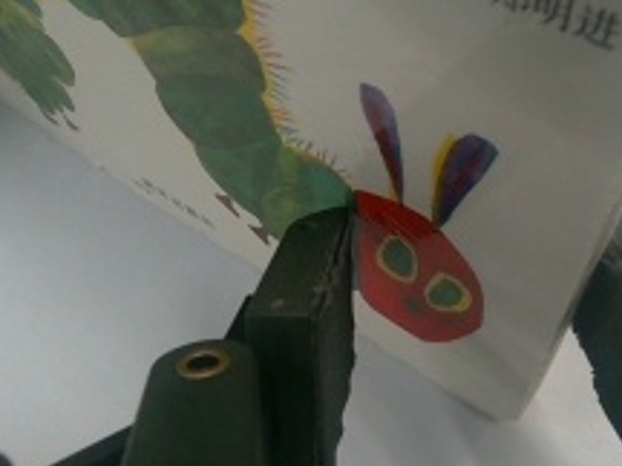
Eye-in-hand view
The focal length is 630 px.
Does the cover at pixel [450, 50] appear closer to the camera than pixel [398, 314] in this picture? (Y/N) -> Y
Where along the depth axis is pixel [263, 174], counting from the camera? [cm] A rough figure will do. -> approximately 10 centimeters
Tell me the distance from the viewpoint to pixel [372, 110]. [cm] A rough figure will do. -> approximately 7 centimeters
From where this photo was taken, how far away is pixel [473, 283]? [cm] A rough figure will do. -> approximately 8 centimeters
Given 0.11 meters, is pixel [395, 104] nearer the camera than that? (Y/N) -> Y
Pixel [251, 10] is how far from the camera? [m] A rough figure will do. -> approximately 0.07 meters
